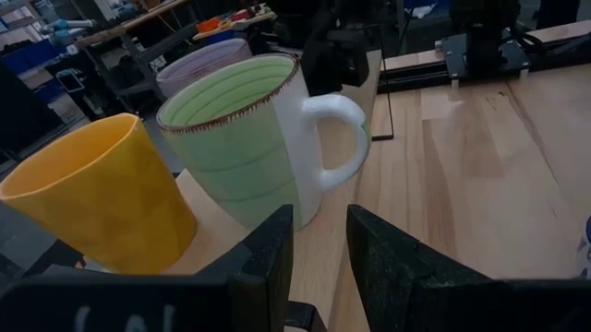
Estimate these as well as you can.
### Where's the green mug relative to the claw, left or right?
Relative to the gripper, the green mug is on the left.

### How far away from the viewer does the green mug sit in cm? Roughly is fine.
The picture puts the green mug at a depth of 15 cm.

